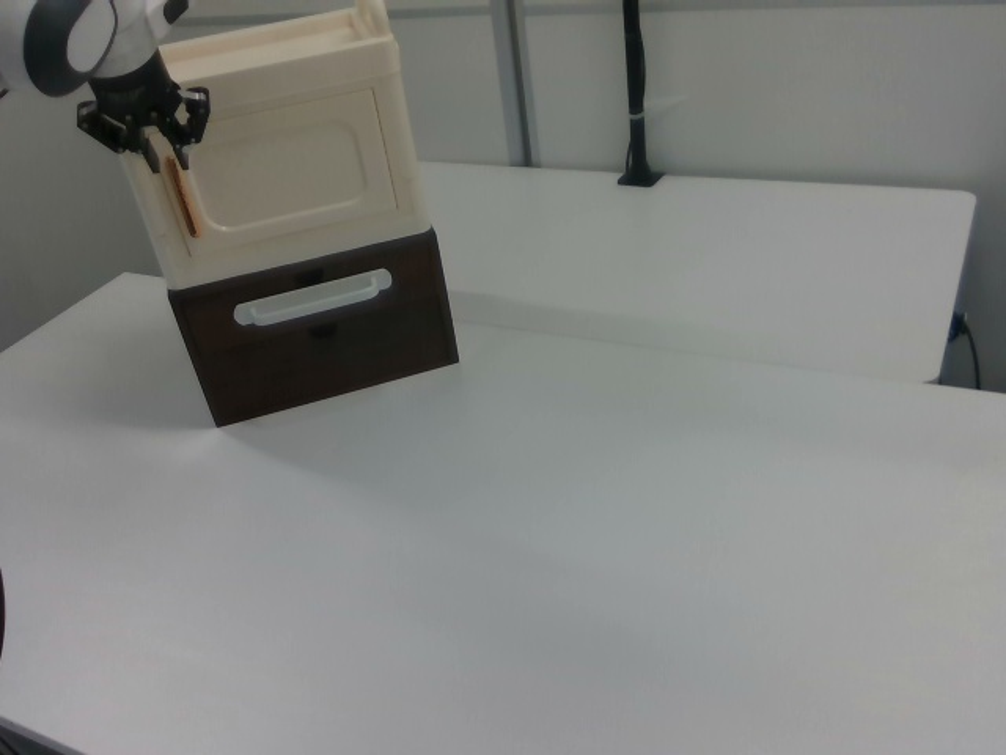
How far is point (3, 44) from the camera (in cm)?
74.3
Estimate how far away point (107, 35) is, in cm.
80.2
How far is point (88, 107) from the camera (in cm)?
98.2
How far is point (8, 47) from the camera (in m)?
0.744
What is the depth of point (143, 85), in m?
0.925
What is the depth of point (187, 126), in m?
1.032
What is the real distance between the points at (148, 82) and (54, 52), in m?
0.175
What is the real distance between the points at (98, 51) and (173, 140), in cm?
23.3
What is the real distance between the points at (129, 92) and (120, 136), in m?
0.115
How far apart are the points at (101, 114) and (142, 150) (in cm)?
5.9
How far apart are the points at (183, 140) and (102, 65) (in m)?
0.162
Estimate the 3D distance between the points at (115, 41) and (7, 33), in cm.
13.1
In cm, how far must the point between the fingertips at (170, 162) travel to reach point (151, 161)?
2.6
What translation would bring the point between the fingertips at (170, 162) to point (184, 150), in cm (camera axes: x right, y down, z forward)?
2.4, -0.8, -2.5
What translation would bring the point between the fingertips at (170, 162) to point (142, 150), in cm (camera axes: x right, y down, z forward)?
-1.5, -0.4, -4.5
